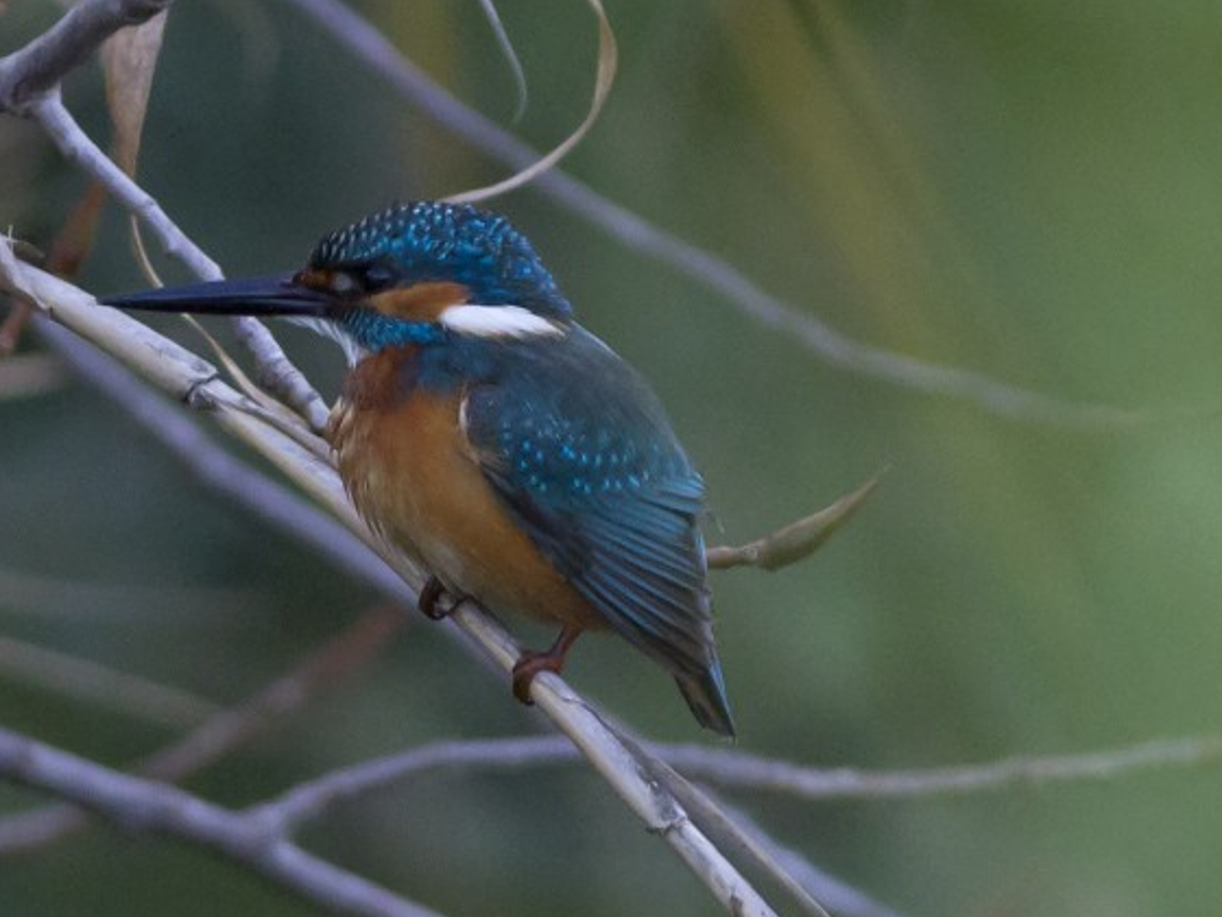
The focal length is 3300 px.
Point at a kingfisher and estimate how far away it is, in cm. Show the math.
Location: (498, 437)
Opposite edges: (319, 245), (727, 734)
Size in the image = sqrt((727 - 319)**2 + (734 - 245)**2) = 637 px
Physical size ~ 10.8 cm
Distance from the camera = focal length * physical size / size in the image = 3300 * 10.8 / 637 = 55.9 cm
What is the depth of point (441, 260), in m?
0.584
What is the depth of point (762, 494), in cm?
77.5
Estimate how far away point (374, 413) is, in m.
0.562
